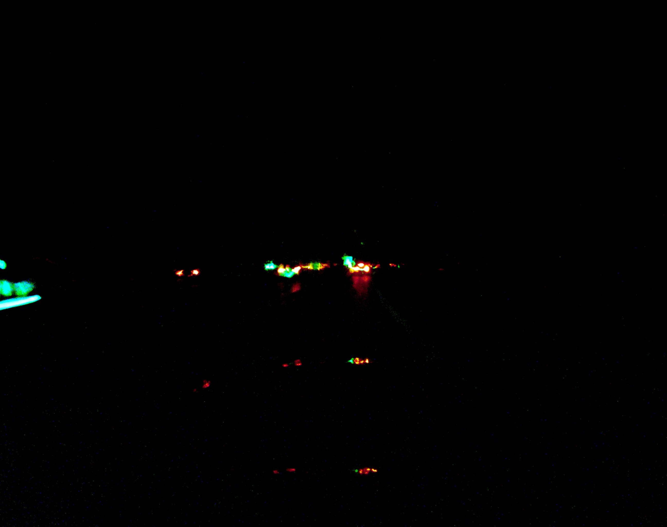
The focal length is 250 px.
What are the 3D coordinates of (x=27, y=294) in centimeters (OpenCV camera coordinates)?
(-1502, 155, 1205)

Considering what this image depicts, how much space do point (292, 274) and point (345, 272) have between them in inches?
1880

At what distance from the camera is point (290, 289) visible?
15.1 m

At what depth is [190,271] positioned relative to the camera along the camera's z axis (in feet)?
65.8

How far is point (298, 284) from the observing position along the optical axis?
1853cm

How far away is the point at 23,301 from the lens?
11.4 meters

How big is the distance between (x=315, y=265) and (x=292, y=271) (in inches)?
1317

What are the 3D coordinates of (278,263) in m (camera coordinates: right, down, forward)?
(-5.15, 0.10, 21.53)

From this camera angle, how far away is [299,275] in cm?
2175

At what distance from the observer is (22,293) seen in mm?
11970

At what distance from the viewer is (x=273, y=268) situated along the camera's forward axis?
21.6 m

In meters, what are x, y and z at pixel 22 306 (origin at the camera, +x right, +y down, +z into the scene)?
(-11.99, 1.67, 9.46)

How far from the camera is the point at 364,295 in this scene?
1162cm

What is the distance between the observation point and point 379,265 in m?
54.9

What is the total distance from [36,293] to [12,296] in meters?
1.05
